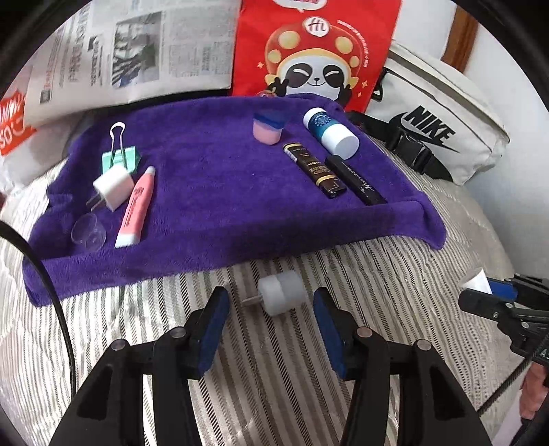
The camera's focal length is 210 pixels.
Report the depth value at the spot at pixel column 284, row 119. A rough figure will do. Answer in a sentence.
=> The distance between the lens and the spot at pixel column 284, row 119 is 20 centimeters.
The spot at pixel column 107, row 263 is how far from the camera? A rough figure will do. Answer in a sentence.
=> The depth of the spot at pixel column 107, row 263 is 9 centimeters.
Which object, the spot at pixel column 117, row 251 or the spot at pixel column 259, row 298, has more distance to the camera? Answer in a sentence.
=> Comparing how far the spot at pixel column 117, row 251 and the spot at pixel column 259, row 298 are from the camera, the farther is the spot at pixel column 259, row 298.
